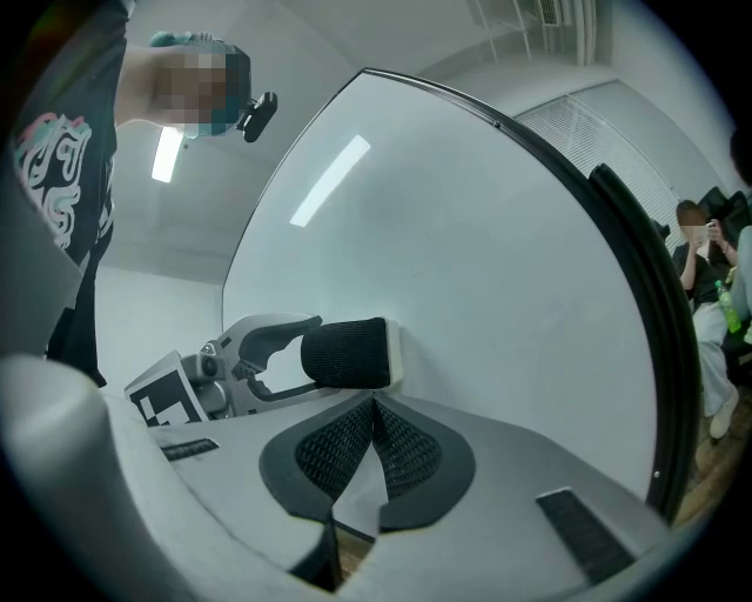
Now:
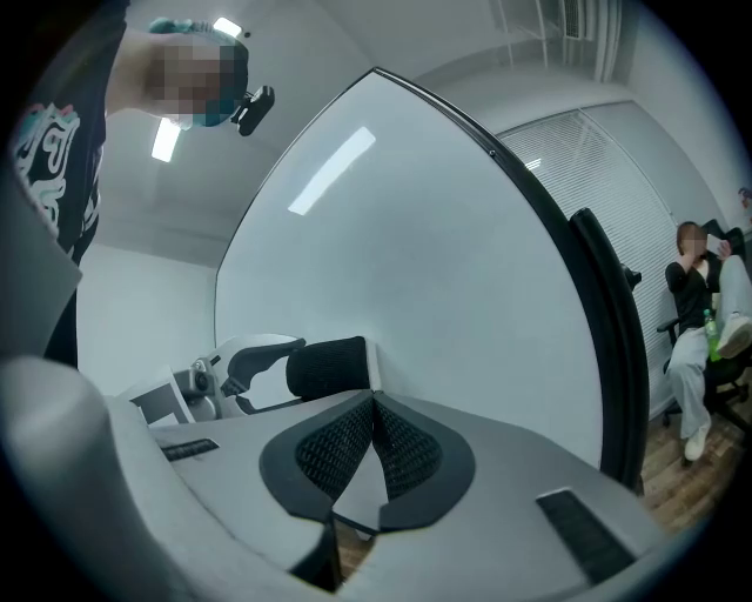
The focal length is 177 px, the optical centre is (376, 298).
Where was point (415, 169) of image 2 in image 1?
[421, 152]
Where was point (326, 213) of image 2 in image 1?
[330, 208]
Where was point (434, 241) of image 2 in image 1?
[452, 217]
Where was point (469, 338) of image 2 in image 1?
[505, 315]
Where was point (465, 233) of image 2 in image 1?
[484, 205]
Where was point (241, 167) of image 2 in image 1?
[240, 184]
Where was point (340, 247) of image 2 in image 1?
[348, 239]
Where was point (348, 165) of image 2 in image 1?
[349, 159]
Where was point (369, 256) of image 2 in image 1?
[382, 243]
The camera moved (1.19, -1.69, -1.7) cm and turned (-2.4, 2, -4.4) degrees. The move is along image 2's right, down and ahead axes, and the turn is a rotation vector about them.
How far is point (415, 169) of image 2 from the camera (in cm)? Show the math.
In image 1: (421, 152)
Lens distortion: too large to triangulate
Depth by eye: about 16.5 cm
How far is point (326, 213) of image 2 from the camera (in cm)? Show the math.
In image 1: (330, 208)
Lens distortion: too large to triangulate
Depth by eye: about 24.3 cm
